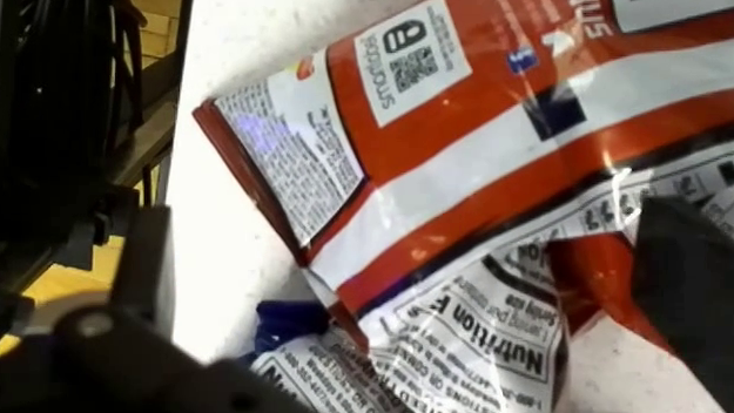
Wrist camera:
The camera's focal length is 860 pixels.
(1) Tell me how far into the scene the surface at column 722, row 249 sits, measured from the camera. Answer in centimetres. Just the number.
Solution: 14.4
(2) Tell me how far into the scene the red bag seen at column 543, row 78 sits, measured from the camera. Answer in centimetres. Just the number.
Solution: 18.8
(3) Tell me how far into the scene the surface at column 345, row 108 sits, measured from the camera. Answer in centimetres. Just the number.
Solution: 21.0
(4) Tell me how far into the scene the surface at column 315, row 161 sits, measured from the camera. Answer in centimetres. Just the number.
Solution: 21.8
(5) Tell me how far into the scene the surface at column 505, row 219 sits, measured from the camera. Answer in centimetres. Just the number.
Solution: 19.1
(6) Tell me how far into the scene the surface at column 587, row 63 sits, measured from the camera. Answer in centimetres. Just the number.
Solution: 18.5
